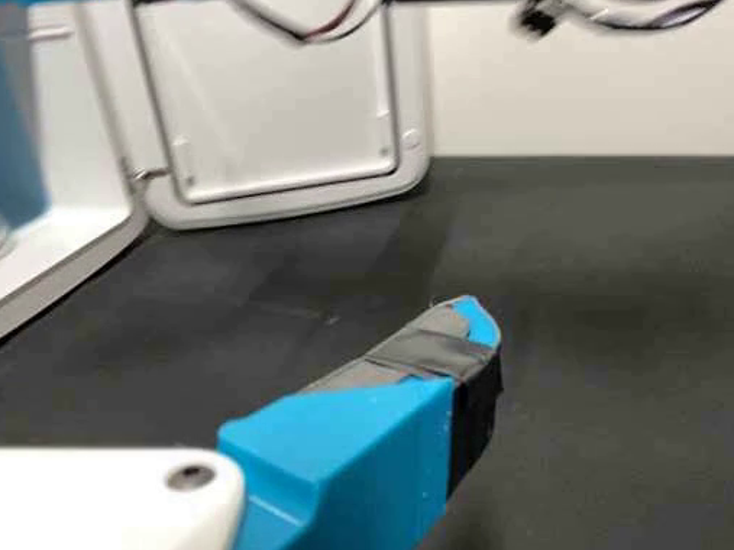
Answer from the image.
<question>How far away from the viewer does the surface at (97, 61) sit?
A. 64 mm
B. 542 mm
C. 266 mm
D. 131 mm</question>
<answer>B</answer>
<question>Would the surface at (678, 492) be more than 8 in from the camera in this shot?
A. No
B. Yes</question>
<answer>B</answer>
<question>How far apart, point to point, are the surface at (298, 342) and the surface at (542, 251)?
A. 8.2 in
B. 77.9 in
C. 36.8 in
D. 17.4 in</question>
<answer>A</answer>
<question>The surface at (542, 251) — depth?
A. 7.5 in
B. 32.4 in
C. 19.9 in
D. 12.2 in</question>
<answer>C</answer>
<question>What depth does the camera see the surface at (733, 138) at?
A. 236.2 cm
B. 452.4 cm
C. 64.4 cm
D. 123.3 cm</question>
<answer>C</answer>
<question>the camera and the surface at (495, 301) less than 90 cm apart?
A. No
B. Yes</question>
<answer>B</answer>
